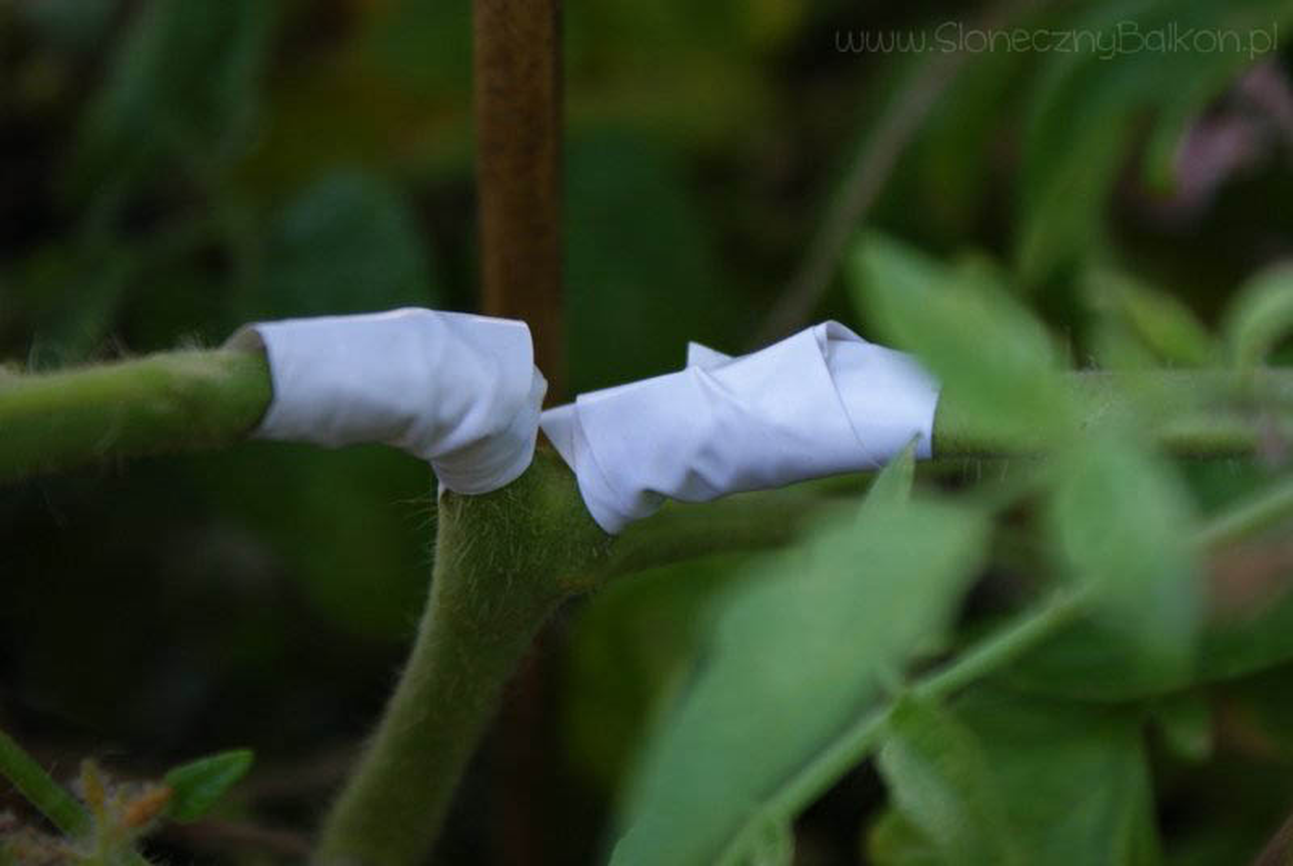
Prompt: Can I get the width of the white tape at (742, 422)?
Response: 0.8 inches

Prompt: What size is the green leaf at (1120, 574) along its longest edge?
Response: 1.1 inches

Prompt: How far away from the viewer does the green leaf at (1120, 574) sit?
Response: 10.2 inches

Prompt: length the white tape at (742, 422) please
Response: 2.2 inches

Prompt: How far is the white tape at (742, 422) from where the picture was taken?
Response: 13.5 inches

